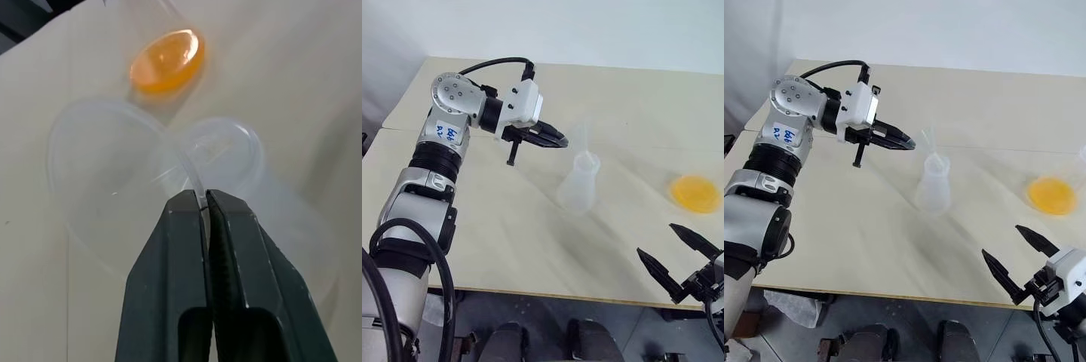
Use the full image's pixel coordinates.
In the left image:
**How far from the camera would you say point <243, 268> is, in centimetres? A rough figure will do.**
6 centimetres

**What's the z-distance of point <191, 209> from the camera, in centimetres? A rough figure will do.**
8 centimetres

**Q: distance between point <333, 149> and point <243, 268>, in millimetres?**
245 millimetres

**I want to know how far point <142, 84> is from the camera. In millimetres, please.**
417 millimetres

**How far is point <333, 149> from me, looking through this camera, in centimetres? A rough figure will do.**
28 centimetres

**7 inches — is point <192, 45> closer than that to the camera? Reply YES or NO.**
NO

